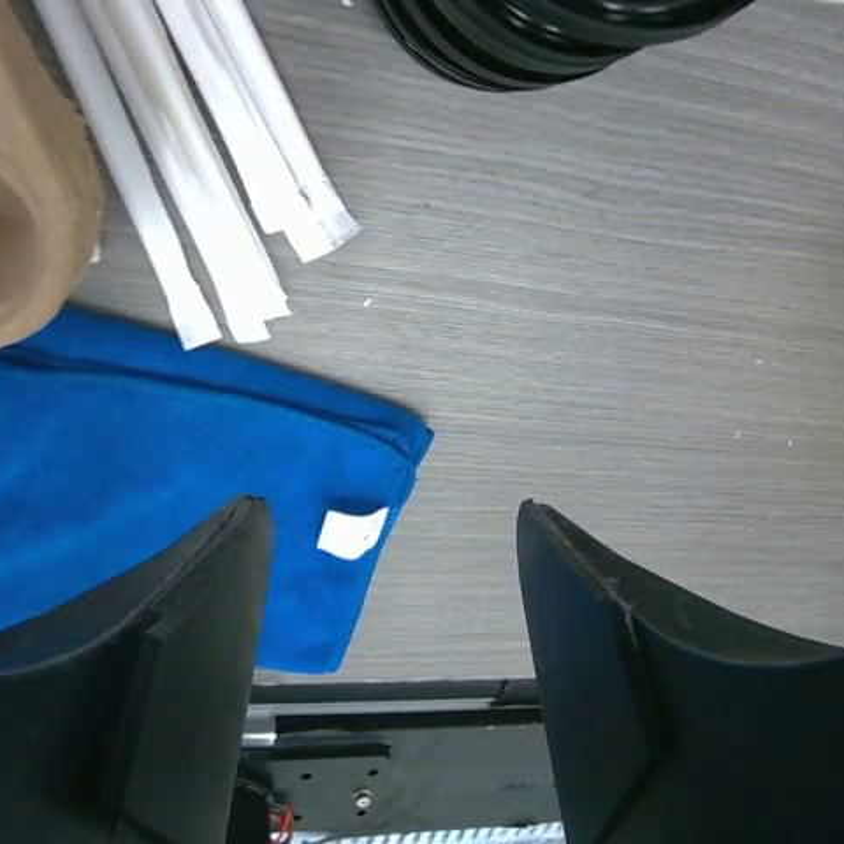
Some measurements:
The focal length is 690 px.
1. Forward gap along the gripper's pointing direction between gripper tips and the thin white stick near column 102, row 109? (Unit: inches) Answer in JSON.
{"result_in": 5.3}
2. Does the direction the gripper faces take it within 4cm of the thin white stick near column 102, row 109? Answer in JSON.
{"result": false}
